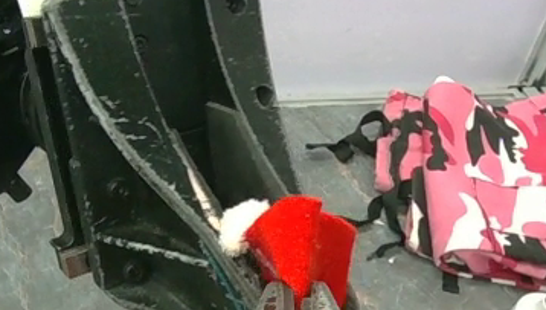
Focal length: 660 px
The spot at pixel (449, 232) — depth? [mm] 572mm
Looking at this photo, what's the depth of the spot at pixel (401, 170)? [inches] 26.0in
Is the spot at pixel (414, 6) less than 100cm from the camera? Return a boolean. True
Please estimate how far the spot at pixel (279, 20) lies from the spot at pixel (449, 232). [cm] 33.3cm
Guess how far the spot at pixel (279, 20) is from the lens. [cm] 77.4cm
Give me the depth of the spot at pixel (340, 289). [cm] 15.5cm
